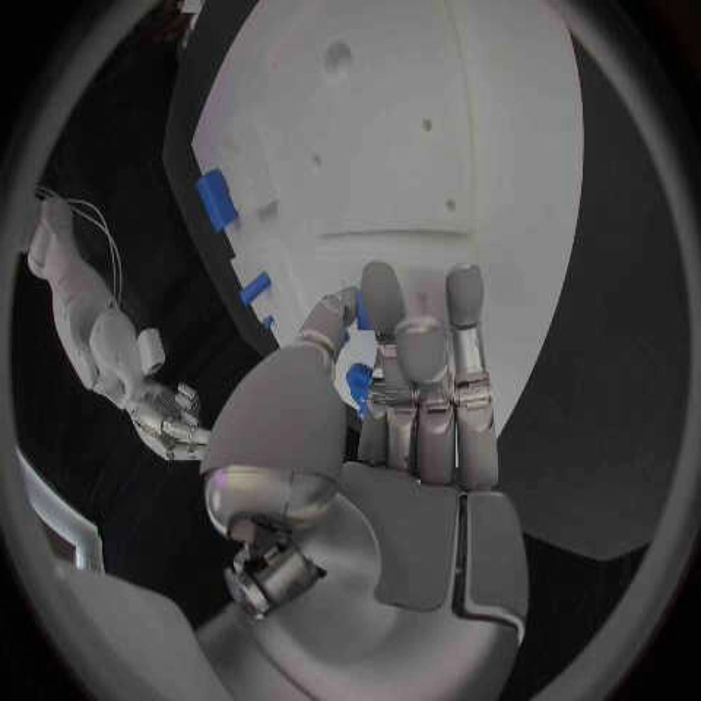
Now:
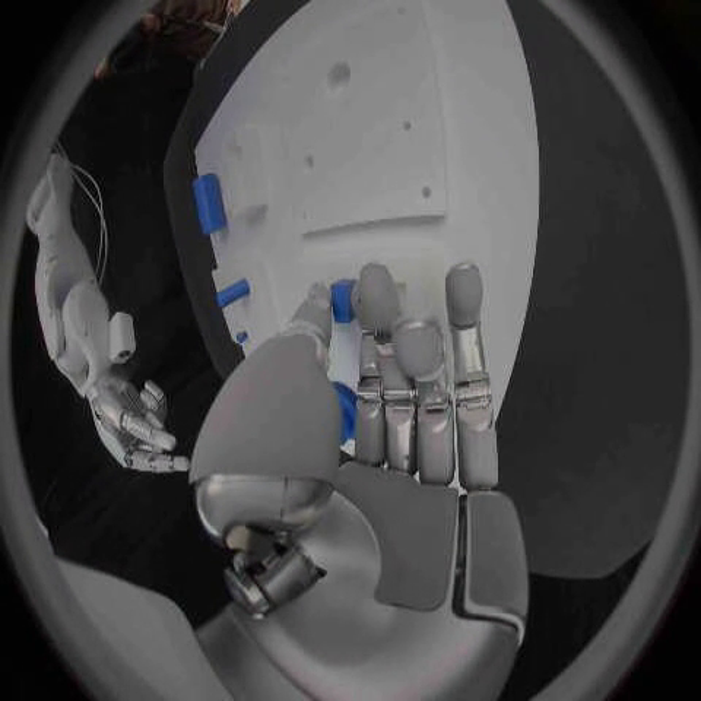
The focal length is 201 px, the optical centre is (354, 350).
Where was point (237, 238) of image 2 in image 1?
[251, 231]
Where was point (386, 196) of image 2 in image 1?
[405, 204]
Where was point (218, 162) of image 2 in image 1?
[219, 162]
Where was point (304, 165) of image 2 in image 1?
[312, 164]
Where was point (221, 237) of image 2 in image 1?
[235, 228]
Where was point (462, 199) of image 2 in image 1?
[490, 211]
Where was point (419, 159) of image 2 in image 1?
[443, 166]
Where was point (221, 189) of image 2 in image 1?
[227, 184]
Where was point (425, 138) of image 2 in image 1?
[449, 140]
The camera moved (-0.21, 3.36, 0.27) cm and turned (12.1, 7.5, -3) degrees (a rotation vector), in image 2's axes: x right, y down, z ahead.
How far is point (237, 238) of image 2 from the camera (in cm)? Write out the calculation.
Same point in image 1: (251, 231)
Lens distortion: too large to triangulate
Estimated depth ≈ 21.3 cm
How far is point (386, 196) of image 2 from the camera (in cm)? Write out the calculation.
Same point in image 1: (405, 204)
Lens distortion: too large to triangulate
Estimated depth ≈ 10.5 cm
